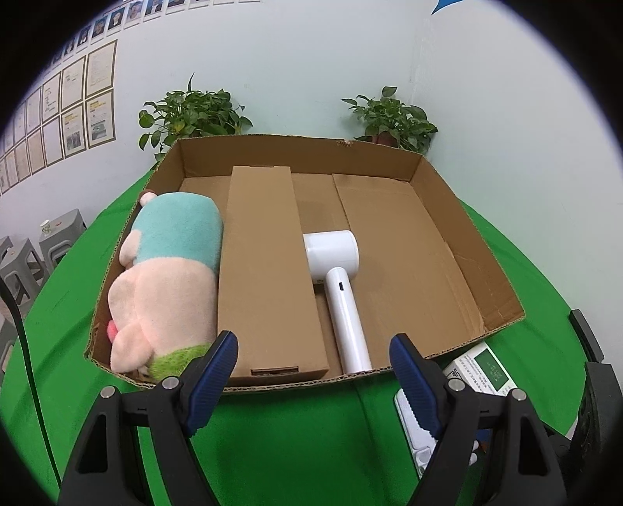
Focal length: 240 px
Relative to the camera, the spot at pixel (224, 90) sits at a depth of 88.9 cm.
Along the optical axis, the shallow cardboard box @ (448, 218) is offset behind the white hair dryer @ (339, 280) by 11.9 cm.
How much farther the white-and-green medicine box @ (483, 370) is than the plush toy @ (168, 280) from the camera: 4.2 cm.
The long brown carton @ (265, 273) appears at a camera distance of 20.4 cm.
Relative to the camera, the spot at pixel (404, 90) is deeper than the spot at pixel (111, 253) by 66.8 cm.
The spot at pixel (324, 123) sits 110.6 cm from the camera.
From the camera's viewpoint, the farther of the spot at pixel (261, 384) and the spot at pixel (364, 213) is the spot at pixel (364, 213).
